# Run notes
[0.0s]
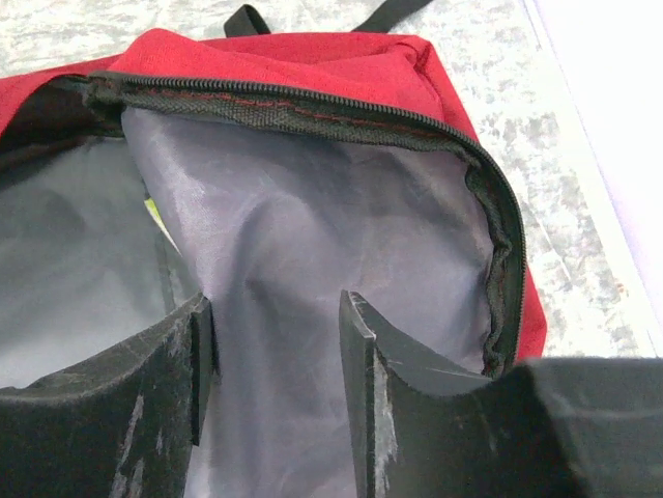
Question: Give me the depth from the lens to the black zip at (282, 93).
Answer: 5.9 inches

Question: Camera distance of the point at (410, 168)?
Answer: 7.4 inches

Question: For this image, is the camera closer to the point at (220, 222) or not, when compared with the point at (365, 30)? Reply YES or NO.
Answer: YES

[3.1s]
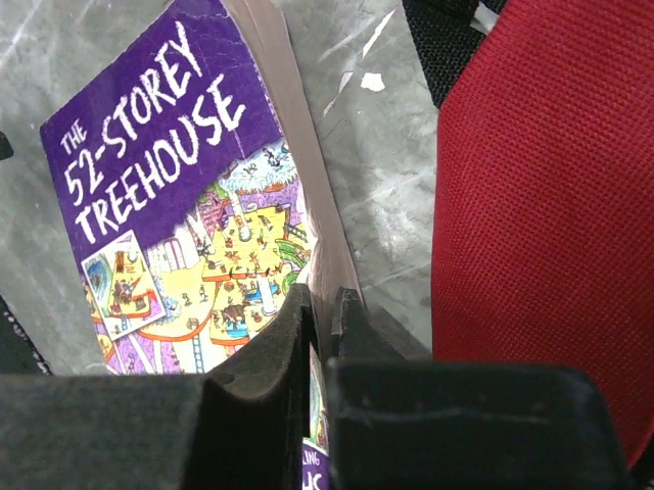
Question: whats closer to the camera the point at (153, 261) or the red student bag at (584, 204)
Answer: The red student bag at (584, 204)

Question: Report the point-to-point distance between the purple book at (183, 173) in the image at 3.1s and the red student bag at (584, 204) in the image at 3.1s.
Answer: 5.2 inches

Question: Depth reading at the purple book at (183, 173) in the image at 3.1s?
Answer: 6.5 inches

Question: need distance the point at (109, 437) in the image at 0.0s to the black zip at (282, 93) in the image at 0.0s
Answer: 4.7 inches

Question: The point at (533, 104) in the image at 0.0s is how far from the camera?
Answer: 17.3 inches

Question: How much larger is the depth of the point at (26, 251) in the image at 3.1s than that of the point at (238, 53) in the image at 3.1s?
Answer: 5.4 inches

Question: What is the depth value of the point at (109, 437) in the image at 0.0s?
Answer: 2.4 inches

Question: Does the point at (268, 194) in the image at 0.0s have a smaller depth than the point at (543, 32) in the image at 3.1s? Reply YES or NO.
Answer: NO

